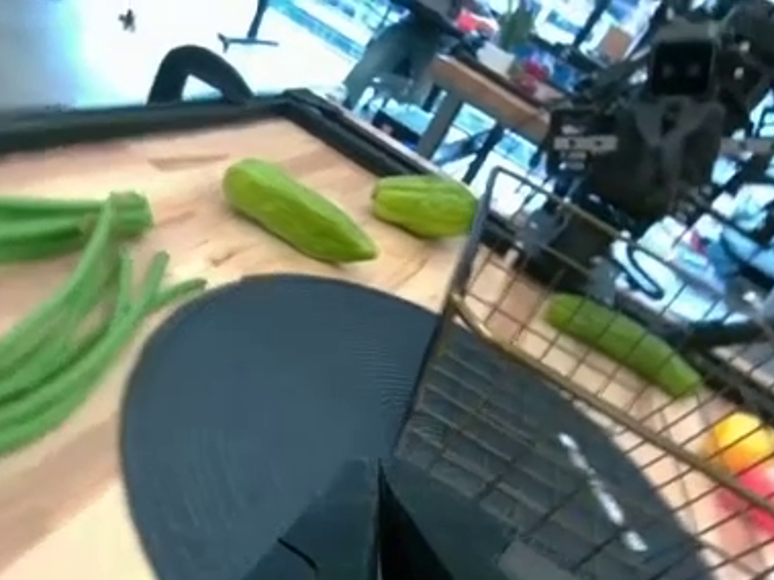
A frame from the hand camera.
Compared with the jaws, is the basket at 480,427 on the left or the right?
right
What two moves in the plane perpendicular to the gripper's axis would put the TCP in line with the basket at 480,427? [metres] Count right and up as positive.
0.099, -0.127
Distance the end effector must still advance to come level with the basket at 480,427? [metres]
0.300
